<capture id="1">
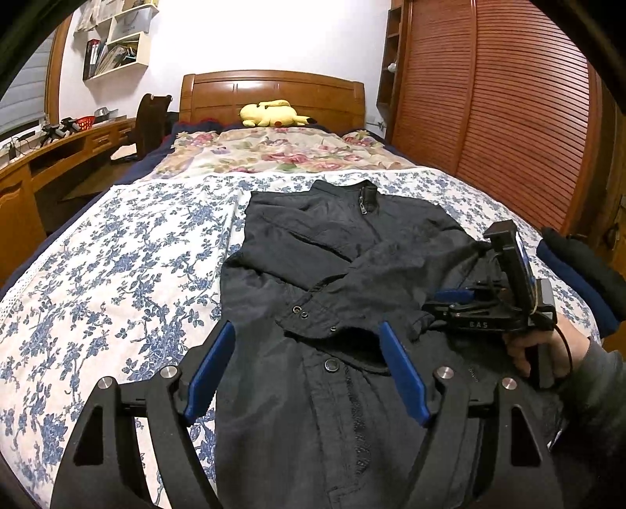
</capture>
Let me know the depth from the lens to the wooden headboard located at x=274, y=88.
~54.8 inches

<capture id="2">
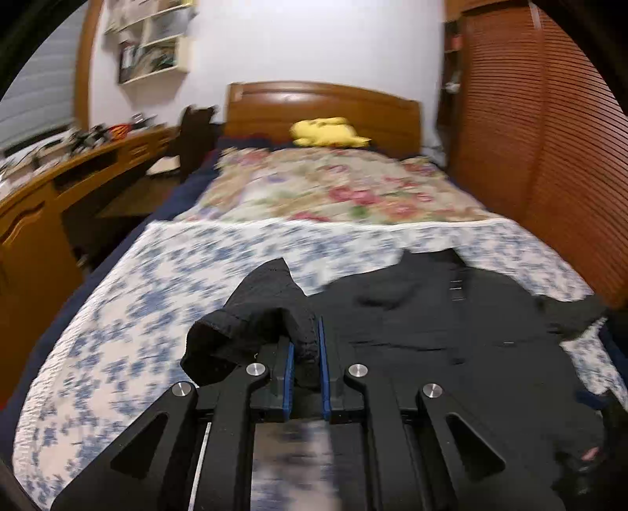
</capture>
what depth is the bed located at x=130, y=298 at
~13.5 inches

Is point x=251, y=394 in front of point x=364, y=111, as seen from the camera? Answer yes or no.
yes

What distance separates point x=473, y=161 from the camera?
~43.2 inches

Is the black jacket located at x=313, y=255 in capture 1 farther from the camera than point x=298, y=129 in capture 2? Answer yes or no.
no

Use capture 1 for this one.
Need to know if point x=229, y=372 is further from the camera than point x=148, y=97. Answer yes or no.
no

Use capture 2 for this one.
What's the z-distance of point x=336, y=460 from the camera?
~7.2 inches

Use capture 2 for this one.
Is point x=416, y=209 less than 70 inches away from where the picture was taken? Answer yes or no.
yes

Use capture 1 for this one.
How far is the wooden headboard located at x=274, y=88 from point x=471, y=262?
~67.2 inches

